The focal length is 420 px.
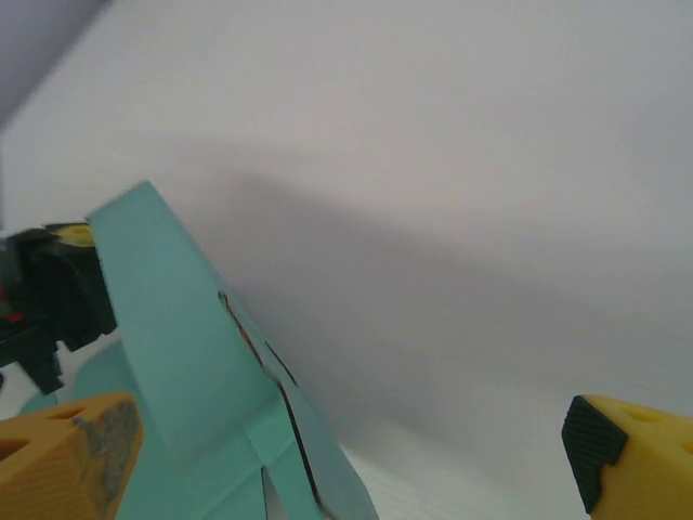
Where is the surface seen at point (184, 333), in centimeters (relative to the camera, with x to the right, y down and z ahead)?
(-7.0, 3.1, 18.0)

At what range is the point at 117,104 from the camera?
505mm

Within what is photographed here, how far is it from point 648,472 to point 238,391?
0.135 m

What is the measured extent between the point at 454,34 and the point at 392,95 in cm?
8.5

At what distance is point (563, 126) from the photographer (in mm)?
304

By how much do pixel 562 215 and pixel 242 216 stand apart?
246 millimetres

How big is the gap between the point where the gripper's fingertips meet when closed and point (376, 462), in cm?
17.0

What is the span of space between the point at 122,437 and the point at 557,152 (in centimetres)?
30.6

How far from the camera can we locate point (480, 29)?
37.5 centimetres

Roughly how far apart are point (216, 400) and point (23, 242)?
16.5cm

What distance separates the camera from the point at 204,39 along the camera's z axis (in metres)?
0.512

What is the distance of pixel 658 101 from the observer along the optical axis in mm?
290

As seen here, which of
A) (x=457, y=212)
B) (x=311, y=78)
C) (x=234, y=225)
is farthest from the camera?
(x=311, y=78)

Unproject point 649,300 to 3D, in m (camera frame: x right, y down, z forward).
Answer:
(0.169, 0.023, 0.236)

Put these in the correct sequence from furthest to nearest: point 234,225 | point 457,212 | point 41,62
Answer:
point 41,62
point 234,225
point 457,212

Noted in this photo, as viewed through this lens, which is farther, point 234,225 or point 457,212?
point 234,225

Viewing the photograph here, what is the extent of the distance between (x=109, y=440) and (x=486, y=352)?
8.34 inches

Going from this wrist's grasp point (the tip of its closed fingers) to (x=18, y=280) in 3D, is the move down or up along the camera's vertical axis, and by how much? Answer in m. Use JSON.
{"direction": "up", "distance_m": 0.025}

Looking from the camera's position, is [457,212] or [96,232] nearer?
[96,232]

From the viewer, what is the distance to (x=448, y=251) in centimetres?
28.8

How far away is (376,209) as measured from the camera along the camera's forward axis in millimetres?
322

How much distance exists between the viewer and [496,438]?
0.229 metres

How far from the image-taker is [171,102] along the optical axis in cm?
47.1

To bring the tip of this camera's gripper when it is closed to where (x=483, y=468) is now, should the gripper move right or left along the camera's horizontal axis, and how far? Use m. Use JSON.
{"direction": "right", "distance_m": 0.071}

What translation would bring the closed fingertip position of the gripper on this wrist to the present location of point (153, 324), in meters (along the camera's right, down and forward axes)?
(-0.087, -0.007, 0.091)

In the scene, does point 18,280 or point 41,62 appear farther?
point 41,62

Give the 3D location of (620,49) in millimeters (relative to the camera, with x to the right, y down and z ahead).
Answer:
(207, -160, 319)
